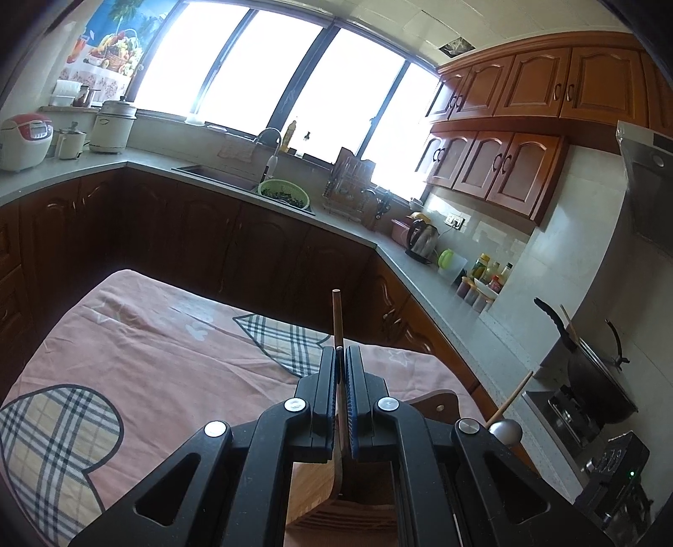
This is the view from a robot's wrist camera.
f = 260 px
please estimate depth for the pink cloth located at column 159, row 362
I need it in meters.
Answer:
0.298 m
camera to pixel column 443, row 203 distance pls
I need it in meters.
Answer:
1.880 m
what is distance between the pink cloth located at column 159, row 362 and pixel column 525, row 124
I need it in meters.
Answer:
1.589 m
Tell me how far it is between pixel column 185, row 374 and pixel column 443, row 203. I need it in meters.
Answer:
2.049 m
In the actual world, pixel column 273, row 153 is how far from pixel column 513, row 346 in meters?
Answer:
1.866 m
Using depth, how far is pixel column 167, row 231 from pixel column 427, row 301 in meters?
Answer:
1.369 m
